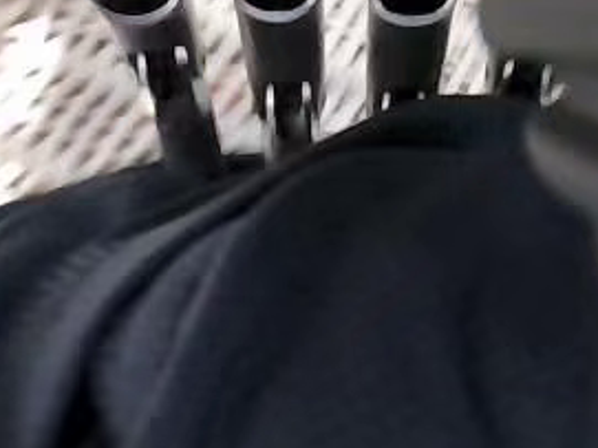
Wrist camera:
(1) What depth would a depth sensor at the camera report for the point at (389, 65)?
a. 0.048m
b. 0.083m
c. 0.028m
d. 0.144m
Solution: d
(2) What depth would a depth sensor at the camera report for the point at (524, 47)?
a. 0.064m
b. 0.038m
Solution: a
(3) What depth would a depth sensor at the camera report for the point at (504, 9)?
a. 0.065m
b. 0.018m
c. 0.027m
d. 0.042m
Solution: a
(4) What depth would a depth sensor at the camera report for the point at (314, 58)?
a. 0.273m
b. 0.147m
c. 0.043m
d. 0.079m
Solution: b
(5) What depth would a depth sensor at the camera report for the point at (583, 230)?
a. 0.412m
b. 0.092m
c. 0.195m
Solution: b
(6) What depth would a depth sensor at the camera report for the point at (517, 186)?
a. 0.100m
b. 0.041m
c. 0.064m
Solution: a
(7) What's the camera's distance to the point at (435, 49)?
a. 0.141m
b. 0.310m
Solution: a
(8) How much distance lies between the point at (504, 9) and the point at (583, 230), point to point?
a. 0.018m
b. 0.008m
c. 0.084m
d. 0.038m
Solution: d
